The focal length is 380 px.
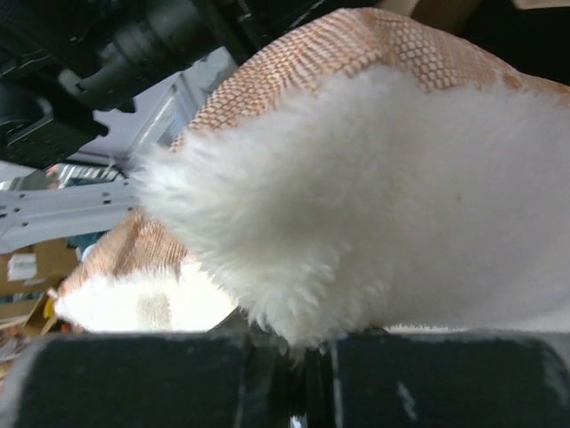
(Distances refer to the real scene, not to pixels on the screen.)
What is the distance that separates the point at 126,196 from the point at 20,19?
308 mm

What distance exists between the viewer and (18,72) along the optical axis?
22.5 cm

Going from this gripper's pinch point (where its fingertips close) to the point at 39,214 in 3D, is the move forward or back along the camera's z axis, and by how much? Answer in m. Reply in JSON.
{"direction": "forward", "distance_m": 0.298}

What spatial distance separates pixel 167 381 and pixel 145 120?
0.85 meters

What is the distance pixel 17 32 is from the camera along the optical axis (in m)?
0.20

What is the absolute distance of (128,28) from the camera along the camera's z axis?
0.750 feet

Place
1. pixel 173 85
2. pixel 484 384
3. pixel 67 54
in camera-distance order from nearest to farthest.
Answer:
pixel 484 384 → pixel 67 54 → pixel 173 85

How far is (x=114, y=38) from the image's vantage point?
0.23m

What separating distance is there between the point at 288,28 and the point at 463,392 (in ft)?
0.80

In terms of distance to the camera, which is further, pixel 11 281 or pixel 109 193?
pixel 11 281

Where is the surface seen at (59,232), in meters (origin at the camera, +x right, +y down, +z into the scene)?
(-0.263, 0.021, 0.459)

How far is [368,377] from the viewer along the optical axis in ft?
0.10

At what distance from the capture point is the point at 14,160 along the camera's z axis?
286mm

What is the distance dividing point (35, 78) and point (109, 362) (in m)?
0.27

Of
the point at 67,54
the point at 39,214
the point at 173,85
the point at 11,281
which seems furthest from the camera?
the point at 11,281

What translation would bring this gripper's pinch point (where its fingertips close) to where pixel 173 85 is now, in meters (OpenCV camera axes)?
(-0.225, -0.272, 0.619)

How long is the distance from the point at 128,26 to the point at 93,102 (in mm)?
59

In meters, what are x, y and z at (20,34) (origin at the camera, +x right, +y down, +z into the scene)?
(-0.134, -0.091, 0.200)

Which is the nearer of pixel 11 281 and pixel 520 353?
pixel 520 353

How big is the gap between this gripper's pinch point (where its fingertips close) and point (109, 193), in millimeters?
400

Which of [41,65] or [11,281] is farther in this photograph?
[11,281]

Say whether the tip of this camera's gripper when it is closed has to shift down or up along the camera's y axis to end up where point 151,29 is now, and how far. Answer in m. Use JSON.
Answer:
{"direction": "up", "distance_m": 0.126}

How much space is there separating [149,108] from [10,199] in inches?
15.95

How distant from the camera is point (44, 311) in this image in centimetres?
286.3

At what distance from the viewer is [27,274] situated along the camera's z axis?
2.54 metres

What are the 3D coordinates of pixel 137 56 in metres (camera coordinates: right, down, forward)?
(-0.089, -0.096, 0.237)

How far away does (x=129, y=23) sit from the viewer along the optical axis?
22.8 cm
